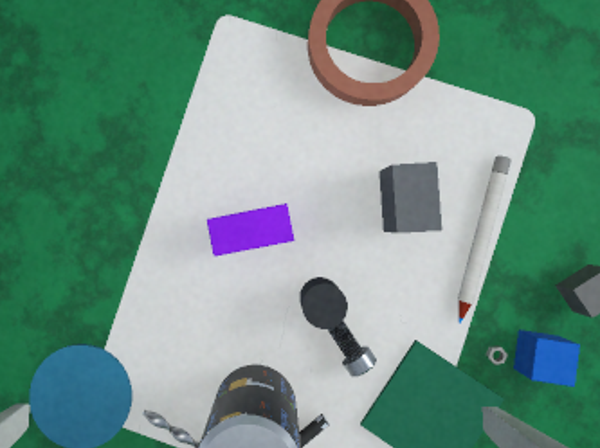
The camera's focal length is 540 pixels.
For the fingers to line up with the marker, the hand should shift 18.2 centimetres to the right.
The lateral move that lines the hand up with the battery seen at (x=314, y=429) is 4.7 centimetres to the right.
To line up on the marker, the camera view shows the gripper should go up.
